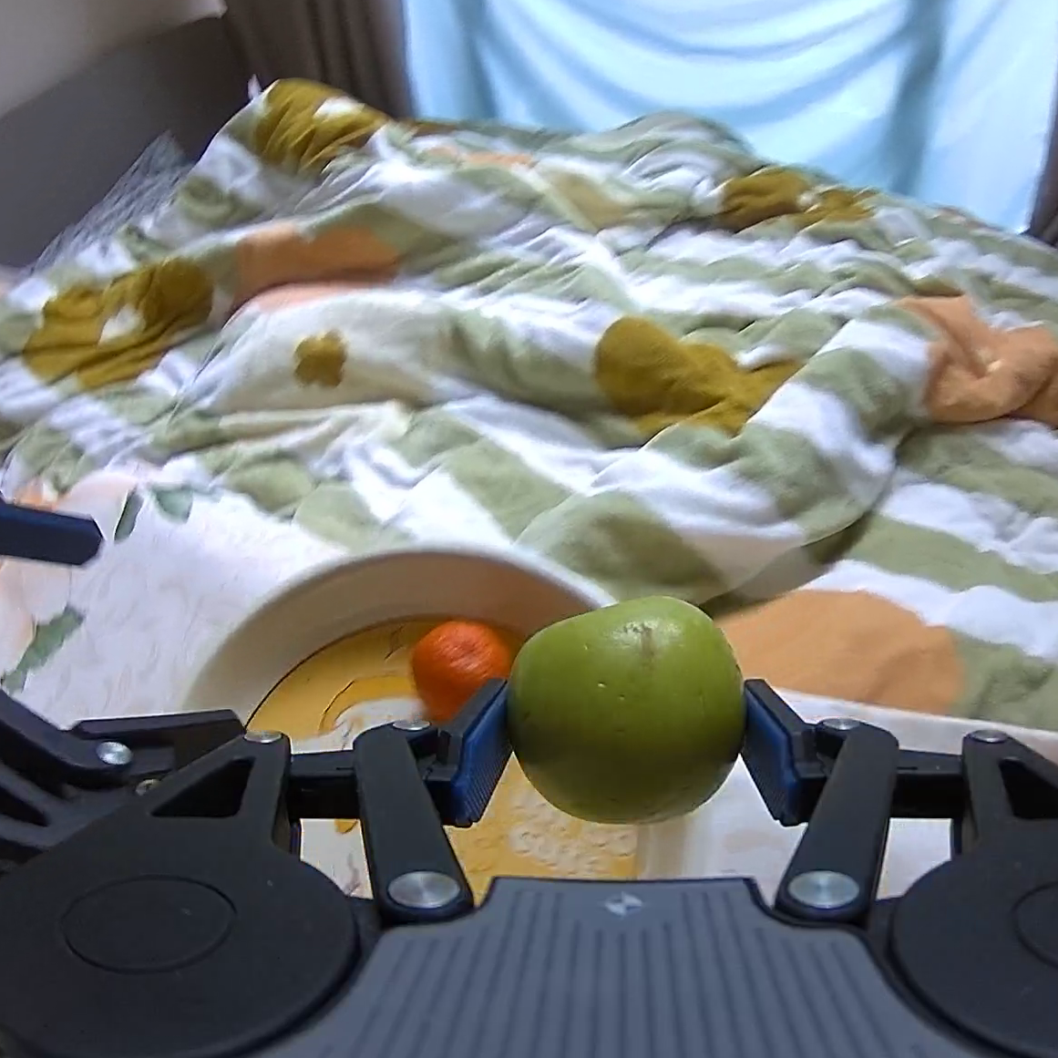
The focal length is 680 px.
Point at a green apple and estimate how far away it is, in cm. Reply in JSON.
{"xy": [623, 697], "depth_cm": 11.5}
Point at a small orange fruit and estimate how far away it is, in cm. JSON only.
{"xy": [457, 656], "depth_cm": 21.8}
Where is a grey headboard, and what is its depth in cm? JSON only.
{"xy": [168, 85], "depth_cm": 94.5}
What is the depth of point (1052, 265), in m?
0.794
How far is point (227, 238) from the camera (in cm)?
74.0
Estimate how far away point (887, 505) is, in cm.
54.3
